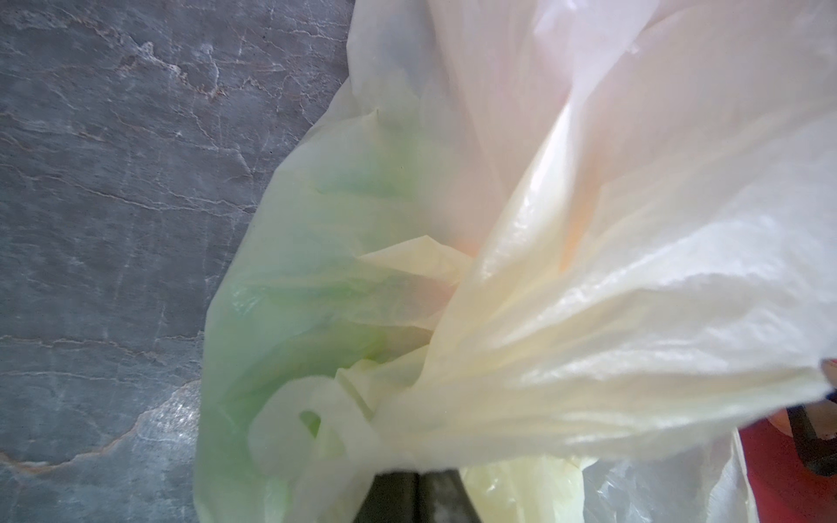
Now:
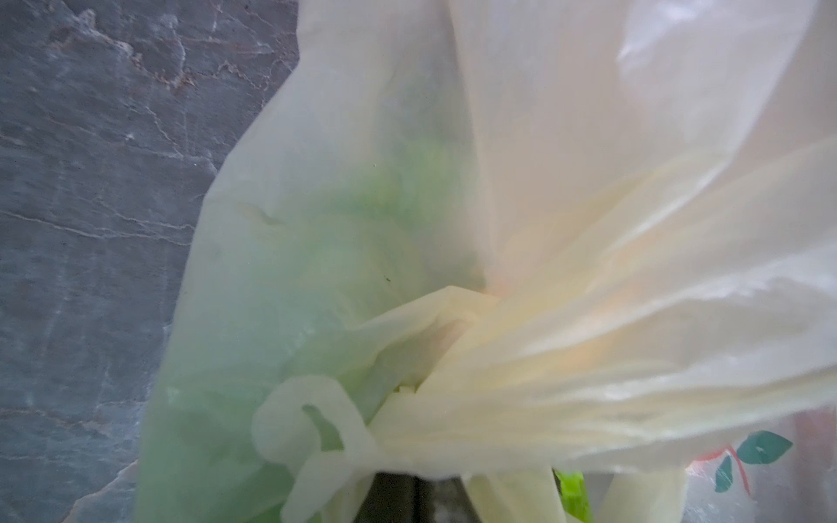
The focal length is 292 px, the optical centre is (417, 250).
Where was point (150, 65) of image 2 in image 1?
[193, 81]
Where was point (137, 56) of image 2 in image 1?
[184, 75]
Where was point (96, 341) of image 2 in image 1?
[155, 289]
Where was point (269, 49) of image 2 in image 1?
[281, 68]
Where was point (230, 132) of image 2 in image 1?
[253, 130]
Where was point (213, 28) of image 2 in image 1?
[239, 53]
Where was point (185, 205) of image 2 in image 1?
[220, 186]
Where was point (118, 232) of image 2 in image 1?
[170, 205]
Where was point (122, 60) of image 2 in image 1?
[173, 78]
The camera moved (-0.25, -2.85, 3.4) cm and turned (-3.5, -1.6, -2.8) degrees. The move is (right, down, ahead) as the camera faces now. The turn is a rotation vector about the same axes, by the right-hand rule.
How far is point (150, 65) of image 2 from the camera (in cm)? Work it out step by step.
Match in image 1: (193, 81)
Lens distortion: small, but non-square pixels can throw off triangulation
Estimated depth ≈ 11.4 cm
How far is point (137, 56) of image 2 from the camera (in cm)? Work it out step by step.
Match in image 1: (184, 75)
Lens distortion: small, but non-square pixels can throw off triangulation
Estimated depth ≈ 11.3 cm
